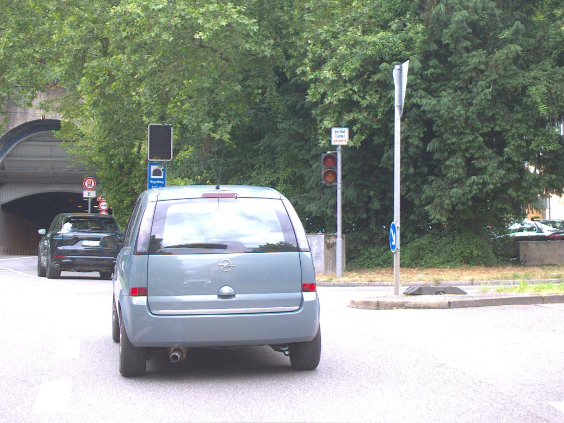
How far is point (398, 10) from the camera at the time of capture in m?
29.6

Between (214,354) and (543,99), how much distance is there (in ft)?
63.2

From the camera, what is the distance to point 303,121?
31307 mm

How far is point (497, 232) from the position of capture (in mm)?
34623

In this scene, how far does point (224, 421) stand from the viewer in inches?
324

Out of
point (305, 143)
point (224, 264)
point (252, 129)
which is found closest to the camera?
point (224, 264)

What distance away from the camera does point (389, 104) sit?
94.5ft

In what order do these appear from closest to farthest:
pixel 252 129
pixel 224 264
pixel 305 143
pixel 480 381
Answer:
pixel 224 264
pixel 480 381
pixel 305 143
pixel 252 129

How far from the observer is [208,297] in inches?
357

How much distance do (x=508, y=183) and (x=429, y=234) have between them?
400cm

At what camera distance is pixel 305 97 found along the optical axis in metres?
31.1

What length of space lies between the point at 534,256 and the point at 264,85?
28.0 ft

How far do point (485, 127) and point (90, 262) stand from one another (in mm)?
9724

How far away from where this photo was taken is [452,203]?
94.0 feet

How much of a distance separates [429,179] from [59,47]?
26.7 metres

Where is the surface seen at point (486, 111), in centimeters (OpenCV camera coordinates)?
(458, -223, 2714)

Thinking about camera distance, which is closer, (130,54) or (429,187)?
(429,187)

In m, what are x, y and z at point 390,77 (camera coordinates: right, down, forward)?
(2.52, -3.11, 28.17)

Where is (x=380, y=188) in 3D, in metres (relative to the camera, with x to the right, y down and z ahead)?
(2.53, -0.60, 31.02)

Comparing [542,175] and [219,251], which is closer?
[219,251]

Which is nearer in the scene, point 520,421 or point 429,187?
point 520,421

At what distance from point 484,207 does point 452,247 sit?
144cm

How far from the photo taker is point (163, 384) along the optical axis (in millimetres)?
9781
